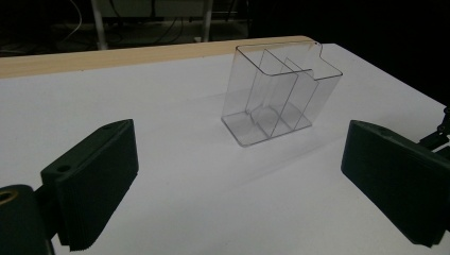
will need to grip the organiser seen at x=278, y=96, how wide is it
Answer: ~13 centimetres
Depth estimate for the organiser seen at x=278, y=96, please.
Answer: ~24 centimetres
